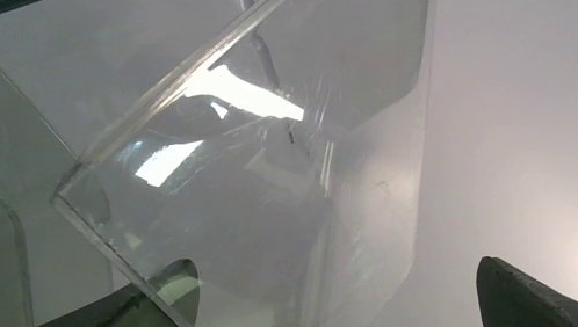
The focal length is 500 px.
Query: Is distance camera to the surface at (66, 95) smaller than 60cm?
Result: yes
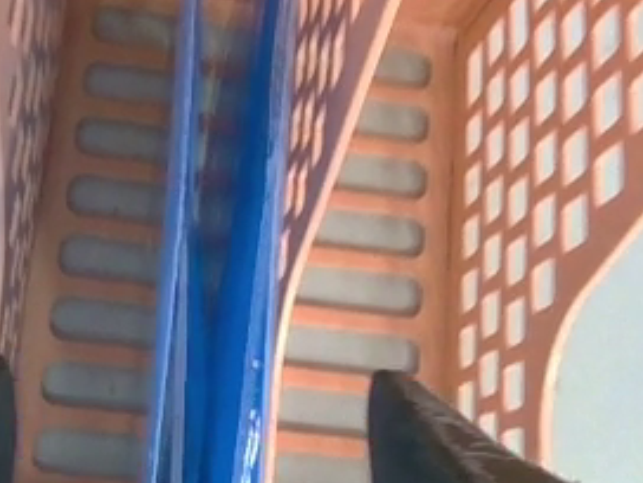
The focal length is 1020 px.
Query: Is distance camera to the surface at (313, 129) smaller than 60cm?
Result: yes
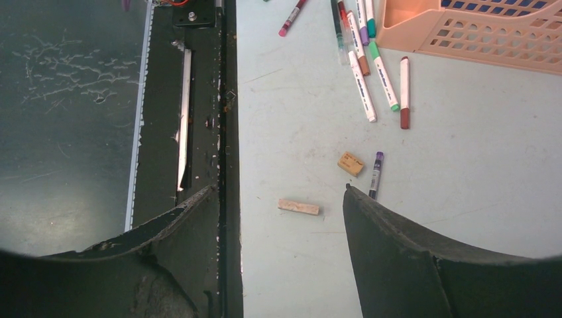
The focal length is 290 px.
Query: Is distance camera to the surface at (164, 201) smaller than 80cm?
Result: yes
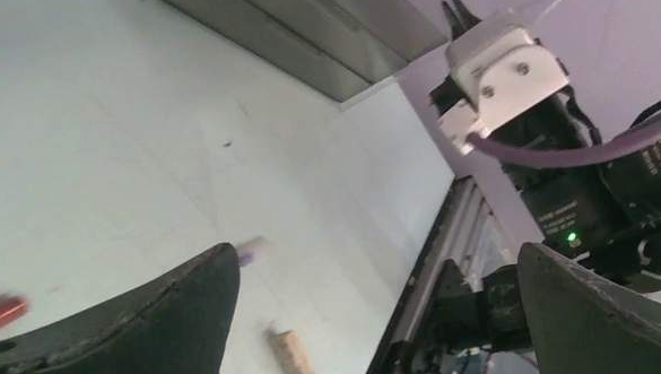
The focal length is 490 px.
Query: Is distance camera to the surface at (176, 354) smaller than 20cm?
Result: yes
